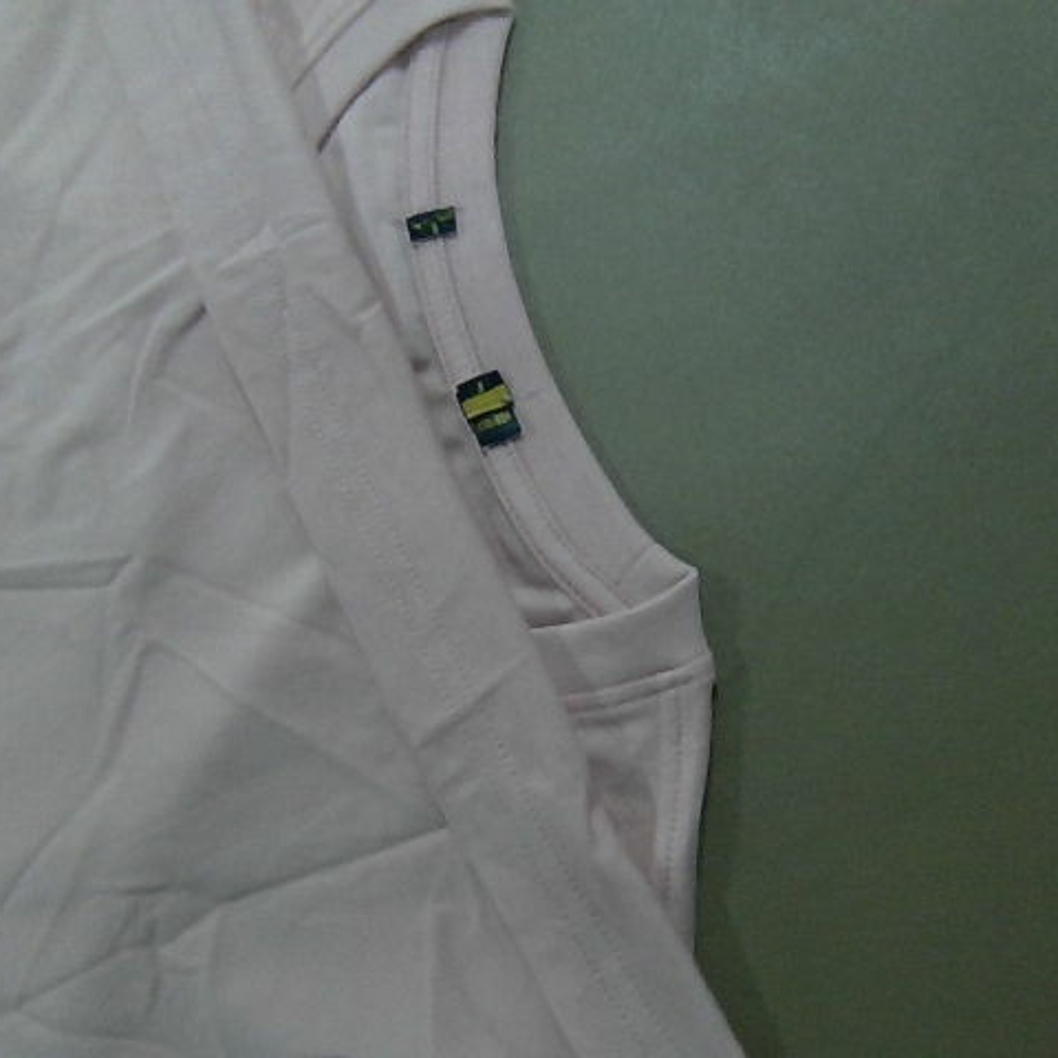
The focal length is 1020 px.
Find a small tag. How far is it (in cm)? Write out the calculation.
Pixel: (488, 406)
Opposite edges: (476, 376), (502, 442)
Size in the image = √((502 - 476)² + (442 - 376)²) = 71 px
True size ≈ 1.7 cm
Distance = focal length · true size / size in the image = 1020 · 1.7 / 71 = 24.4 cm
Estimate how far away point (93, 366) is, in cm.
26.4
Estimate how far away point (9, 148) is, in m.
0.276
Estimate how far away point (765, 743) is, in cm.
22.8
